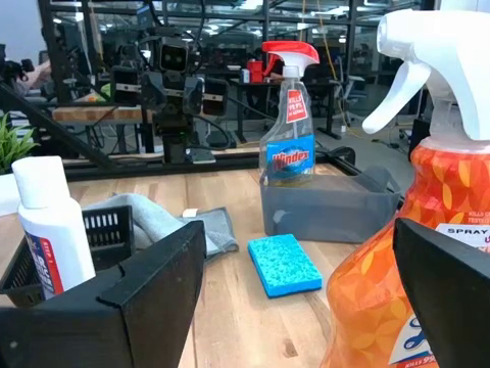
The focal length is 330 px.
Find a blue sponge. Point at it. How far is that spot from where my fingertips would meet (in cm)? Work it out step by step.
Where the fingertips would meet: pixel (307, 238), depth ≈ 10.9 cm
Blue sponge: pixel (289, 274), depth ≈ 37.5 cm
Ahead = object depth - fingertip depth = 37.5 - 10.9 = 26.6 cm
Right of the fingertips ≈ 0.6 cm
Down from the fingertips ≈ 8.6 cm
Distance = √(ahead² + right² + down²) = √(26.6² + 0.6² + 8.6²) = 28.0 cm
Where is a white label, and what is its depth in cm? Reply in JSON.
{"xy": [479, 235], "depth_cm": 17.8}
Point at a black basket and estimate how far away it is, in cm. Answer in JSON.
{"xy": [107, 221], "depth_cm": 44.7}
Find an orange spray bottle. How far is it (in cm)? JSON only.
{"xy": [466, 50], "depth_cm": 15.7}
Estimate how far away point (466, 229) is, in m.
0.18
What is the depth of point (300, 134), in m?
0.57
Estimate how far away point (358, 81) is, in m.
5.51
